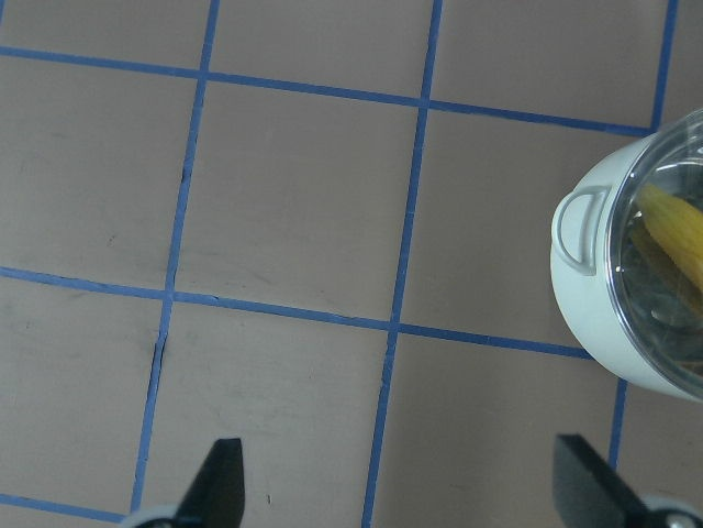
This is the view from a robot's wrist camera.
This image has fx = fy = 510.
| farthest of the pot @ [599, 309] and point [267, 354] | point [267, 354] |
| point-to-point distance point [265, 494]–the pot @ [599, 309] (cm) | 37.1 |
| viewer distance to point [673, 278] (cm) | 47.3 |
| distance point [267, 354] to point [392, 54] (cm) | 34.4 |
